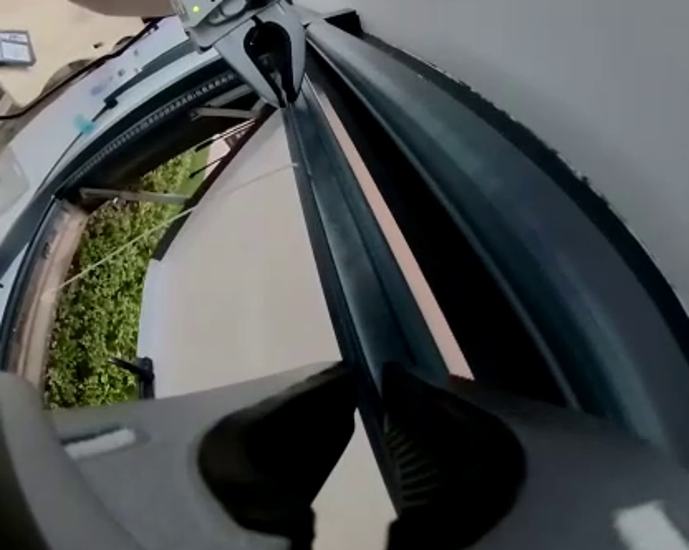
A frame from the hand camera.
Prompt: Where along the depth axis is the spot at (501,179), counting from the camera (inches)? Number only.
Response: 4.1

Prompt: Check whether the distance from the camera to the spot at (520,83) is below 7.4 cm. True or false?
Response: False.

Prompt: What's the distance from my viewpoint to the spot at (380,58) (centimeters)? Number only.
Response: 19.5

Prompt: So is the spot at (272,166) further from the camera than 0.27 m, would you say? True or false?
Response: True.

